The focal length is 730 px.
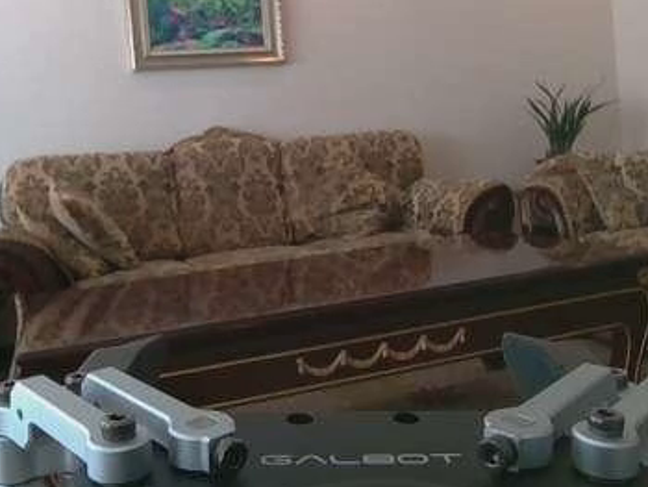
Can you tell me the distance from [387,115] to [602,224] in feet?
4.850

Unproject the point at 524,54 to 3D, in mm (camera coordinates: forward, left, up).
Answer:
(4270, -1185, 1119)

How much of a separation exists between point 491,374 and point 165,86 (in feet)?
6.843

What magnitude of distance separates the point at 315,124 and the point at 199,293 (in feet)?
6.601

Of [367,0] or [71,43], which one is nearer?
[71,43]

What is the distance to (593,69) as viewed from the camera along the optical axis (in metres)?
4.440

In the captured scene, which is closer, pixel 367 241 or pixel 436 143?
pixel 367 241

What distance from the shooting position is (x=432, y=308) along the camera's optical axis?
184.4 cm

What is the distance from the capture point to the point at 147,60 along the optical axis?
11.596 ft

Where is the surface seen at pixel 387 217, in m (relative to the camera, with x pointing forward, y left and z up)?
(3.483, -0.300, 0.128)

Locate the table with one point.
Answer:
(334, 312)

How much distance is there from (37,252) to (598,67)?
3.470 m

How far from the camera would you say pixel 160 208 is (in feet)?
10.867

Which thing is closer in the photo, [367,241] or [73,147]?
[367,241]

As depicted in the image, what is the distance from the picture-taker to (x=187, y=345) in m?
1.632

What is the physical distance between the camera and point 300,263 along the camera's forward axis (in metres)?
2.396

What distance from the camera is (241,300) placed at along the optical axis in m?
1.845

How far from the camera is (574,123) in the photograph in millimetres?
4072
